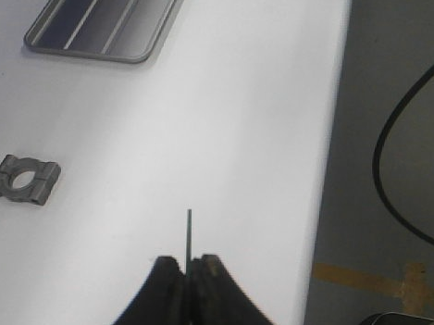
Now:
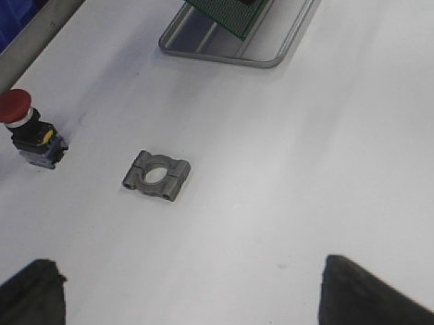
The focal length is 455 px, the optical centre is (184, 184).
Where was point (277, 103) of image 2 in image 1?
[146, 98]
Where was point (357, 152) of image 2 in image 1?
[221, 142]
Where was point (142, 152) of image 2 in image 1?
[7, 156]
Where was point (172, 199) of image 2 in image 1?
[41, 203]
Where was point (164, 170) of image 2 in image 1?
[31, 174]
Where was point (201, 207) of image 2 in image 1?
[72, 209]
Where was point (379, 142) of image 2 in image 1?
[241, 130]
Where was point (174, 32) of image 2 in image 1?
[40, 29]
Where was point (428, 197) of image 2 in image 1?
[284, 180]
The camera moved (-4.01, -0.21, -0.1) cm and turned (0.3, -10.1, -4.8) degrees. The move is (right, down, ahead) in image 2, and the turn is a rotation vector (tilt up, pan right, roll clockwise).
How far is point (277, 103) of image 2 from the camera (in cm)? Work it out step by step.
Same point in image 1: (146, 98)
Lens distortion: small
With the camera's turn undone = (146, 98) rotated by (-0.3, 10.1, 4.8) degrees = (234, 101)
Parallax in x = 234 - 277 = -43 px
Pixels from centre = 234 - 184 = 50 px
Depth = (focal length × move right - pixels from centre × move ahead) / parallax = (455 × (-4.01) - 50 × (-0.1)) / (-43) = (-1824.55 - (-5)) / (-43) = -1819.55 / (-43) = 42.3 cm
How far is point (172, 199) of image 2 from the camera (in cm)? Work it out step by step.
Same point in image 1: (41, 203)
Lens distortion: small
With the camera's turn undone = (41, 203) rotated by (-0.3, 10.1, 4.8) degrees = (124, 196)
Parallax in x = 124 - 172 = -48 px
Pixels from centre = 124 - 184 = -60 px
Depth = (focal length × move right - pixels from centre × move ahead) / parallax = (455 × (-4.01) - (-60) × (-0.1)) / (-48) = (-1824.55 - 6) / (-48) = -1830.55 / (-48) = 38.1 cm
